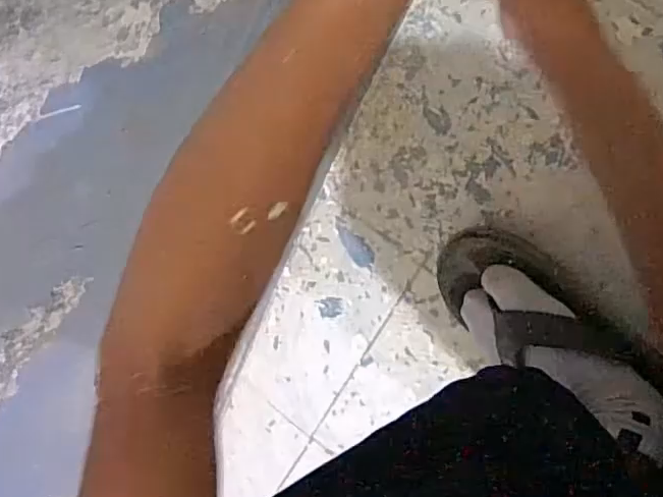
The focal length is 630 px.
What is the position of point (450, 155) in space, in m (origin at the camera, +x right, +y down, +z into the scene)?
(0.101, -0.080, 0.529)

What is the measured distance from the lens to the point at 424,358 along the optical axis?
0.624 meters

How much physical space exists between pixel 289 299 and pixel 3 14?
51.5 cm

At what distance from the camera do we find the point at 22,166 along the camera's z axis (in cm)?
26.3

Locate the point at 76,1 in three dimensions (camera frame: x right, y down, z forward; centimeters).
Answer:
(-11.0, -9.9, 23.2)

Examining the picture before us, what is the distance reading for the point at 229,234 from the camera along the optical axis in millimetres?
258

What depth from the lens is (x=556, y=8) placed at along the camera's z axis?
26.7cm

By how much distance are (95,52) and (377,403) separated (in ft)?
1.689

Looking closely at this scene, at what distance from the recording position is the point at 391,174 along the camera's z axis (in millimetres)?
567

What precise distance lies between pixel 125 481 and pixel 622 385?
40.1 centimetres

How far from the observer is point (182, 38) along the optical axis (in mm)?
305

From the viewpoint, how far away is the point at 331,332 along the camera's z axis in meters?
0.676

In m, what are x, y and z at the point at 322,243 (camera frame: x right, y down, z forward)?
(-0.009, -0.005, 0.640)

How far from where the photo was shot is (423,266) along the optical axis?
1.921 feet

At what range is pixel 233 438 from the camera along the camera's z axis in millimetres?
856
